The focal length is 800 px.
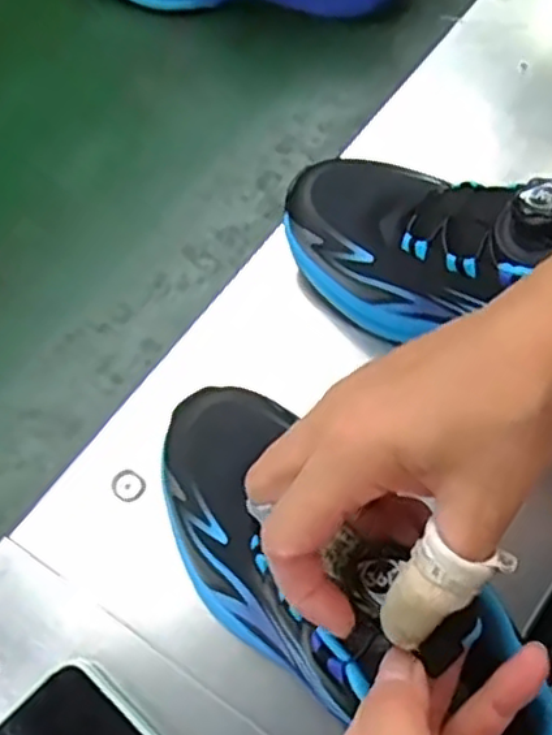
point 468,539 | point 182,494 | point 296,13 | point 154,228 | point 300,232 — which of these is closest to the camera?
point 468,539

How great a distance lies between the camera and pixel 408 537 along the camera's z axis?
0.29 meters

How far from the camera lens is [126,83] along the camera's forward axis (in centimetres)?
56.8

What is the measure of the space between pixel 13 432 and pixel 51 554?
0.08 m

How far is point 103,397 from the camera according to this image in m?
0.46

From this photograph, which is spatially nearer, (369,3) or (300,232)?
(300,232)

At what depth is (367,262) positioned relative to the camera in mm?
399

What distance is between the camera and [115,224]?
1.705ft

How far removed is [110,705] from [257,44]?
0.42 m

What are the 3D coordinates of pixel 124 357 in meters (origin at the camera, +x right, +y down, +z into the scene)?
(-0.083, -0.005, 0.469)

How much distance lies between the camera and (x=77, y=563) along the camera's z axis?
1.339 feet

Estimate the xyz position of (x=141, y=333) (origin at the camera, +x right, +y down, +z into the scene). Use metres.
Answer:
(-0.074, -0.018, 0.474)

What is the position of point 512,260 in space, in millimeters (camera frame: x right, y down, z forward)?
(103, -46, 341)

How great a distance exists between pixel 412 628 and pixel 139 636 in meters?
0.18

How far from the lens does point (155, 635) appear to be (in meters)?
0.39

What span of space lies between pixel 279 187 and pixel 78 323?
0.14 meters

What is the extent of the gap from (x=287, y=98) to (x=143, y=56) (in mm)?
105

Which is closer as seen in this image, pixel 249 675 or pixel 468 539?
pixel 468 539

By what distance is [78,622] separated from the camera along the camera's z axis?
0.40 metres

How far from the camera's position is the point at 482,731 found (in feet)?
0.85

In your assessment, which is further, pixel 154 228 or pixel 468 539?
pixel 154 228

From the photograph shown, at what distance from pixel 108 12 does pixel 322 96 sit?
0.16m

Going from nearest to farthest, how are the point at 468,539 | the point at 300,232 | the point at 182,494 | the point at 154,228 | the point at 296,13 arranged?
the point at 468,539 < the point at 182,494 < the point at 300,232 < the point at 154,228 < the point at 296,13
